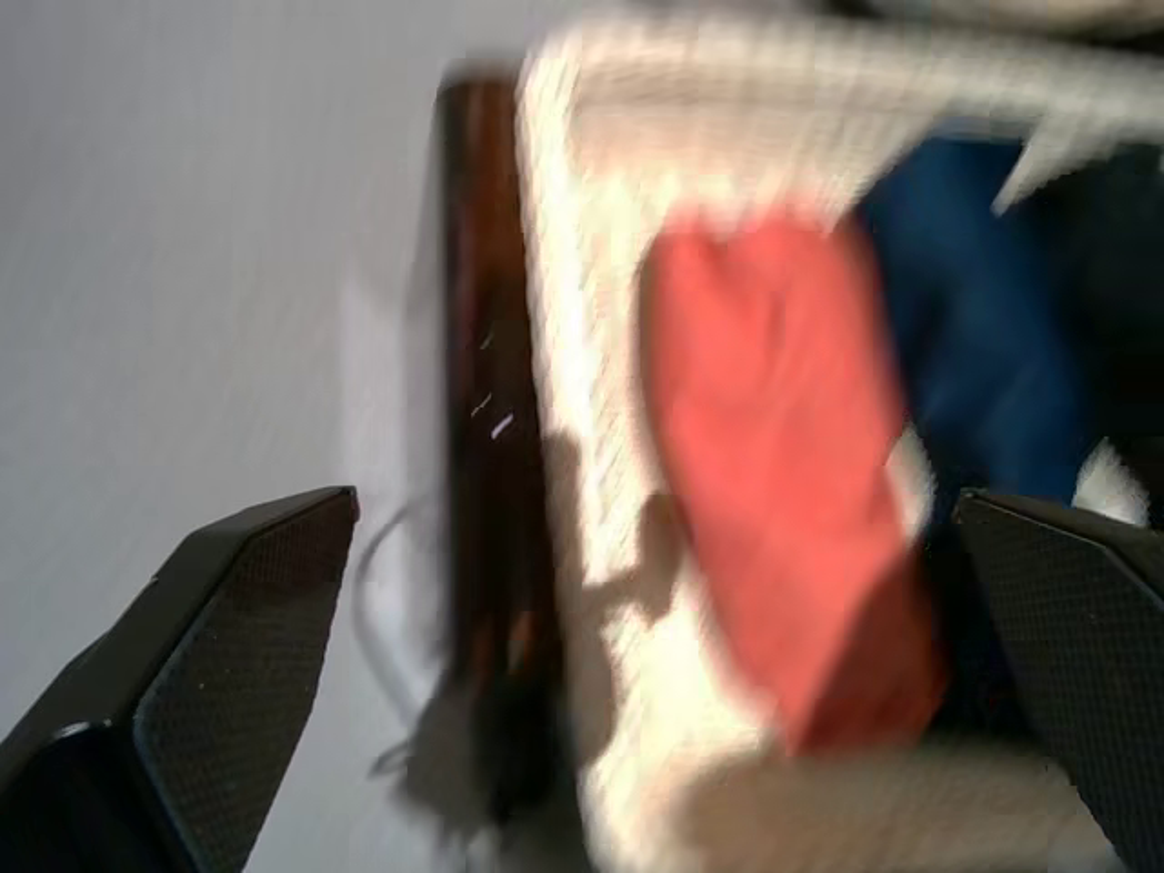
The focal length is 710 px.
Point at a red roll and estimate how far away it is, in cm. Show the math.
Location: (784, 473)
Edge pixels: (747, 222), (829, 750)
Size in the image = √((829 - 747)² + (750 - 222)²) = 534 px
Real size ≈ 22.5 cm
Distance = focal length × real size / size in the image = 710 × 22.5 / 534 = 29.9 cm
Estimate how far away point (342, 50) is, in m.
0.385
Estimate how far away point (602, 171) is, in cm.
32.4
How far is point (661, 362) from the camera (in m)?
0.298
